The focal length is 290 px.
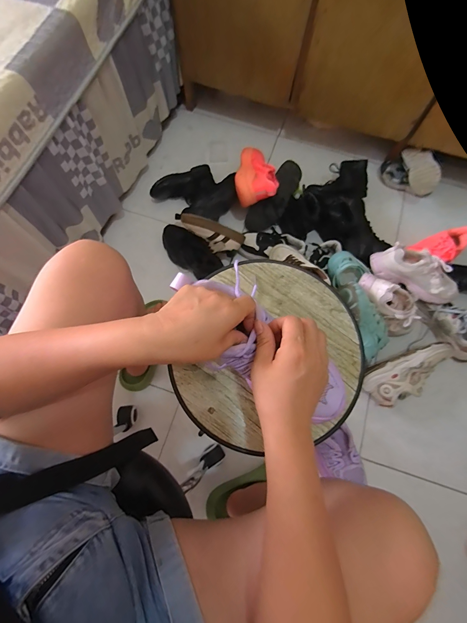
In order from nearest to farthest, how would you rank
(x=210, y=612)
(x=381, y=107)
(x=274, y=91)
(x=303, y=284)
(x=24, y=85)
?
(x=210, y=612)
(x=303, y=284)
(x=24, y=85)
(x=381, y=107)
(x=274, y=91)

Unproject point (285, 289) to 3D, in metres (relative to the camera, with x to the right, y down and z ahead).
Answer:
(0.081, -0.035, 0.448)

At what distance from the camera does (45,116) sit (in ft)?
1.88

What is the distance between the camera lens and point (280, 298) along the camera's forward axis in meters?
0.44

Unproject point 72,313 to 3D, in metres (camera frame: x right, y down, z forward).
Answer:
(-0.198, 0.003, 0.357)

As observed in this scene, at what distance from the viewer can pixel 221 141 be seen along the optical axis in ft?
3.41

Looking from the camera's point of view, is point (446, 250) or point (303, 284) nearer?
point (303, 284)

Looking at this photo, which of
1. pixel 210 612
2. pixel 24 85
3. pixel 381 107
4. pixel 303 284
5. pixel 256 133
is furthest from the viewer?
pixel 256 133

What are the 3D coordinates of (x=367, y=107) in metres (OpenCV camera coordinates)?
(0.386, -0.589, 0.837)

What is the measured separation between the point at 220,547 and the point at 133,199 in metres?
0.94

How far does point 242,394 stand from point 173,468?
1.437 feet

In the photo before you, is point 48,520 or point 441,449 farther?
point 441,449

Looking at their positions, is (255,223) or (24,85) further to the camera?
(255,223)

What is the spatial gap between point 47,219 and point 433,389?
1.08 meters

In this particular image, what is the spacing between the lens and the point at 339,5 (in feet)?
2.23

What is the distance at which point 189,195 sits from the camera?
94.5cm

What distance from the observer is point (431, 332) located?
32.18 inches

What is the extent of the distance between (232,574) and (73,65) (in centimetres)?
90.4

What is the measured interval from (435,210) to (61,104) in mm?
1098

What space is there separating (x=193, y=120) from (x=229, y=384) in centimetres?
105.0

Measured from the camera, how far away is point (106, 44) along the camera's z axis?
2.150 feet

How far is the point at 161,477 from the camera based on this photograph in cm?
49.1

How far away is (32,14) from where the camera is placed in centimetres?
55.7
